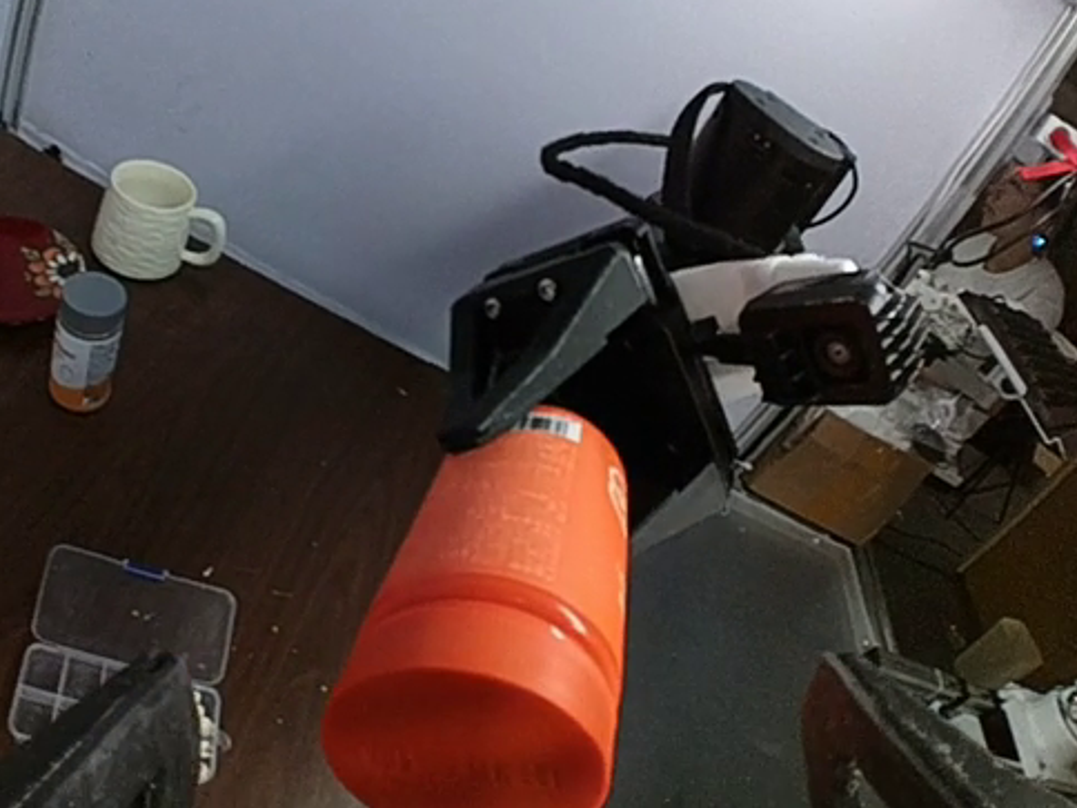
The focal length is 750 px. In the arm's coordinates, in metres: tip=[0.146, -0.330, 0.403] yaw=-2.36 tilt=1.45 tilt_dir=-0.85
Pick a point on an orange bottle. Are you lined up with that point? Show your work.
Orange bottle: pixel (472, 708)
Spot straight below the gripper: (428, 776)
Error right in the image ≈ 0.001 m
Error up in the image ≈ 0.007 m
Image right, in the arm's axes = (cos(yaw), sin(yaw)) = (cos(-2.36), sin(-2.36)) = (-0.710, -0.704)
Image up, in the arm's axes = (-sin(yaw), cos(yaw)) = (0.704, -0.710)
Move = error right × image right + error up × image up = 0.001 × (-0.710, -0.704) + 0.007 × (0.704, -0.710) = (0.004, -0.006) m
Goal = tip + move = (0.146, -0.330) + (0.004, -0.006) = (0.150, -0.336) m
Length of the move = √(0.004² + (-0.006)²) = 0.007 m
Lined up (within 0.02 m)? 0.007 < 0.02, so yes
